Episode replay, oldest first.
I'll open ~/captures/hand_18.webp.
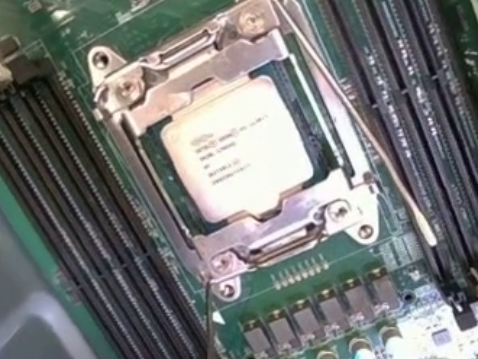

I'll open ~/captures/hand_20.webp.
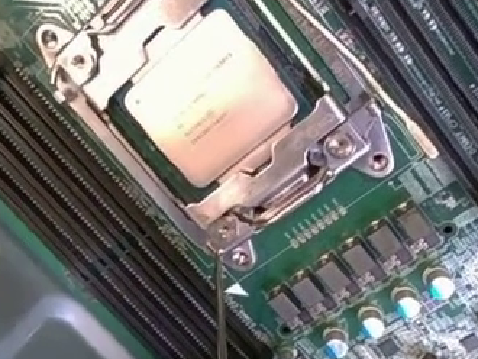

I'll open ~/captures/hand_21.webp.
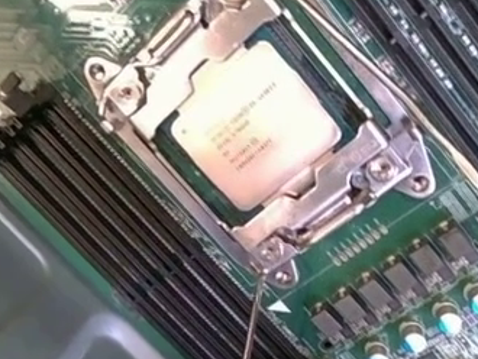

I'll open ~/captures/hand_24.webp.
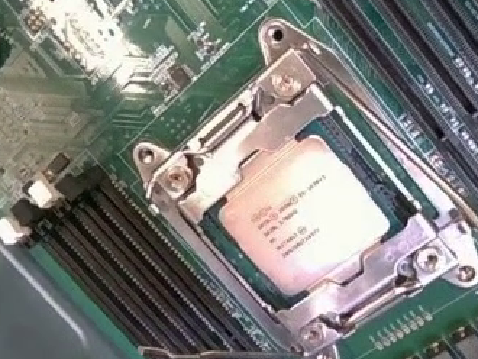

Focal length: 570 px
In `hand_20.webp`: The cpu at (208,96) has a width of 0.043 metres.
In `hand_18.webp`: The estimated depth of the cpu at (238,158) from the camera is 0.194 metres.
